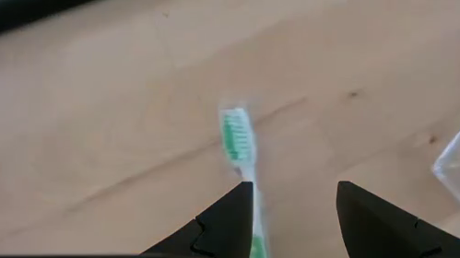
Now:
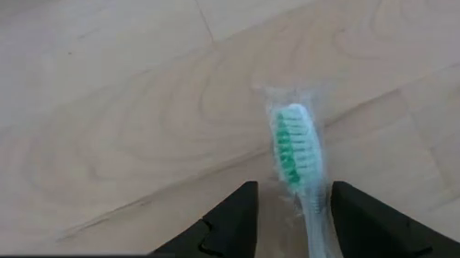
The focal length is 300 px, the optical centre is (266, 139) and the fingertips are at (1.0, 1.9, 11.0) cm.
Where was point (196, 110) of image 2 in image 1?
[165, 116]
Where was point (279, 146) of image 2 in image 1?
[225, 136]
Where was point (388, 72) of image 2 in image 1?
[298, 86]
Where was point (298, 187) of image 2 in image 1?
[239, 162]
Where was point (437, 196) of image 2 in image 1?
[333, 168]
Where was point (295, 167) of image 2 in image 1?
[236, 149]
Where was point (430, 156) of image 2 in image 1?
[327, 142]
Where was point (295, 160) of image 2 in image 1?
[236, 145]
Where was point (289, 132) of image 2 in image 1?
[233, 126]
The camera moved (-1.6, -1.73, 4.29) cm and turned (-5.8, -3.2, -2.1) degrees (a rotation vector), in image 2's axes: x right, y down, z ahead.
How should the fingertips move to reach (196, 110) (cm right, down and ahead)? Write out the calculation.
In image 1: (165, 116)
Lens distortion: small
With the camera's turn undone = (165, 116) rotated by (5.8, 3.2, 2.1) degrees = (184, 82)
Disparity in y = 82 - 110 = -28 px
Pixels from centre = 82 - 139 = -57 px
Depth = (focal length × move down - pixels from centre × move ahead) / disparity = (300 × (-1.73) - (-57) × 4.29) / (-28) = (-519 - (-244.53)) / (-28) = -274.47 / (-28) = 9.8 cm
Right of the camera = (x - centre x) × depth / focal length = (196 - 266) × 9.8 / 300 = -2.3 cm
Down from the camera = (y - centre y) × depth / focal length = (110 - 139) × 9.8 / 300 = -0.9 cm
From the fingertips = (right, down, depth) - fingertips = (-2.3, -0.9, 9.8) - (1.0, 1.9, 11.0) = (-3.3, -2.8, -1.2) cm
If I closed now, would that point be between the fingertips? no
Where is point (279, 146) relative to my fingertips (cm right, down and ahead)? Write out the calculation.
In image 1: (225, 136)
Lens distortion: small
With the camera's turn undone = (225, 136) rotated by (5.8, 3.2, 2.1) degrees = (242, 104)
Disparity in y = 104 - 146 = -42 px
Pixels from centre = 104 - 139 = -35 px
Depth = (focal length × move down - pixels from centre × move ahead) / disparity = (300 × (-1.73) - (-35) × 4.29) / (-42) = (-519 - (-150.15)) / (-42) = -368.85 / (-42) = 8.8 cm
Right of the camera = (x - centre x) × depth / focal length = (279 - 266) × 8.8 / 300 = 0.4 cm
Down from the camera = (y - centre y) × depth / focal length = (146 - 139) × 8.8 / 300 = 0.2 cm
From the fingertips = (right, down, depth) - fingertips = (0.4, 0.2, 8.8) - (1.0, 1.9, 11.0) = (-0.6, -1.7, -2.2) cm
If I closed now, would that point be between the fingertips? no
